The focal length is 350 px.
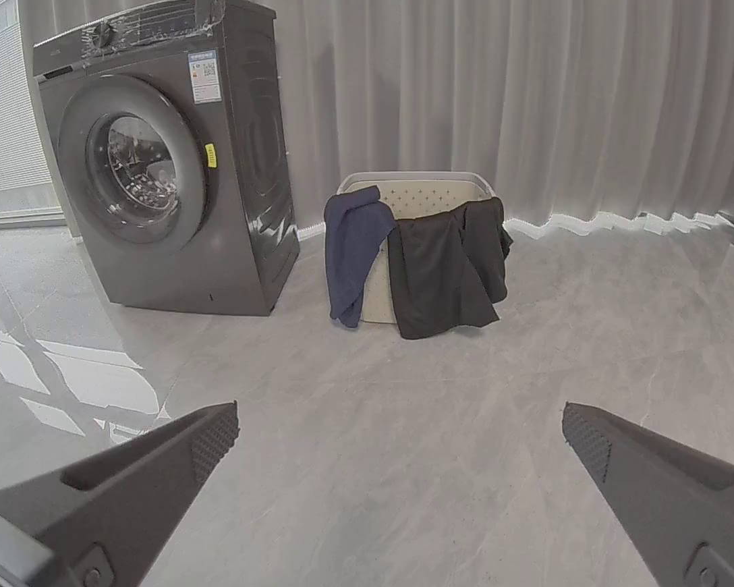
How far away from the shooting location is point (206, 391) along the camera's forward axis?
0.80 metres

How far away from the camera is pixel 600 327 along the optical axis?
86.3 cm

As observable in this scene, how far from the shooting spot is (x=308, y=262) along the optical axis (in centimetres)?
124.0

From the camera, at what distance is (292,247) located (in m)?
1.20

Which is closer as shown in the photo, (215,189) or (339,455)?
(339,455)

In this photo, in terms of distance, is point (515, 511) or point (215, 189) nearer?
point (515, 511)

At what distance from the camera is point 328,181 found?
132.3cm

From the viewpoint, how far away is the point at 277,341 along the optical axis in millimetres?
930

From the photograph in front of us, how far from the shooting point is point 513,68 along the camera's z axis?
0.98m

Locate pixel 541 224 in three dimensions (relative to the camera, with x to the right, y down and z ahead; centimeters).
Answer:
(71.0, -26.5, 131.4)

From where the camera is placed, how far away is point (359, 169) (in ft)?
4.23

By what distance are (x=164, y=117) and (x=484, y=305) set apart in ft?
2.69

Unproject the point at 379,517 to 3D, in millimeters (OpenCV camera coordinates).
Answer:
(17, 385, 566)

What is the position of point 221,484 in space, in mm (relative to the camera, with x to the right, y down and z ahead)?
(-273, 366, 618)

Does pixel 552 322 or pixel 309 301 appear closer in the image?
pixel 552 322

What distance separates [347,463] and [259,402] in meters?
0.24

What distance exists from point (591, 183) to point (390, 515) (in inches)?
53.42

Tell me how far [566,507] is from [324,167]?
127.3 centimetres

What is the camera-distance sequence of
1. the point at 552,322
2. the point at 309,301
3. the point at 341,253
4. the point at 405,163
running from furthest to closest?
the point at 405,163 > the point at 309,301 > the point at 552,322 > the point at 341,253

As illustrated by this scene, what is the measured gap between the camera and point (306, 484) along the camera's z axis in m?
0.62

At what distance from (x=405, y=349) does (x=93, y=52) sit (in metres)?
1.04

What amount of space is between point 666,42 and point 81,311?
233.7cm

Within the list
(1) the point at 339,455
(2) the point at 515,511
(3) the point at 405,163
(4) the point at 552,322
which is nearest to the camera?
(2) the point at 515,511
